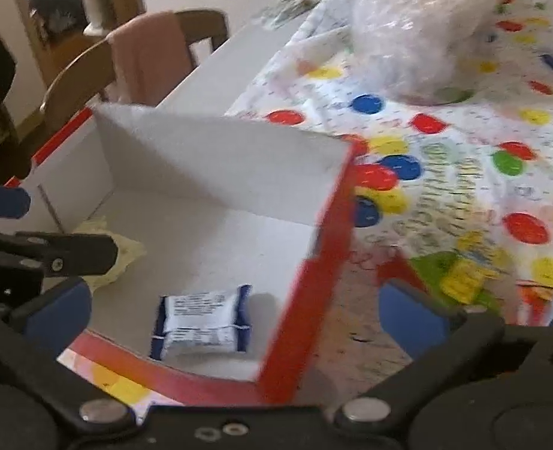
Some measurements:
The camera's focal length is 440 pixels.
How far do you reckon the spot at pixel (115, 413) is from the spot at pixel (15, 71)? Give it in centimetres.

228.8 centimetres

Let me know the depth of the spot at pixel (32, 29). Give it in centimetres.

185.0 centimetres

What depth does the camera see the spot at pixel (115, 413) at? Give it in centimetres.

5.6 centimetres

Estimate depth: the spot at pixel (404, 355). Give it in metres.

0.332 metres

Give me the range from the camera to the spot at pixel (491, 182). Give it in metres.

0.450 metres

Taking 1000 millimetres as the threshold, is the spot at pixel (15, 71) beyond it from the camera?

Yes

